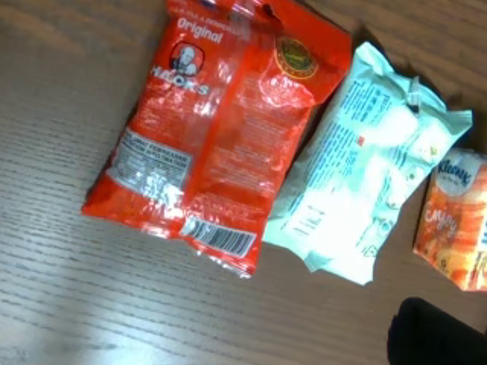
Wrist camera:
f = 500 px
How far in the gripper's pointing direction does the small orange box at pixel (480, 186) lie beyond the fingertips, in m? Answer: 0.164
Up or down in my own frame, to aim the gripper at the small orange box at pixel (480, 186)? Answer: down
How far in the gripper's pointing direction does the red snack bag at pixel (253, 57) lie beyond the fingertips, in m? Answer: 0.182
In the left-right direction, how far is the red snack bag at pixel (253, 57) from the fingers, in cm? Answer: right 4.2
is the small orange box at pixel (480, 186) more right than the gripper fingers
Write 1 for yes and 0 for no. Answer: 1
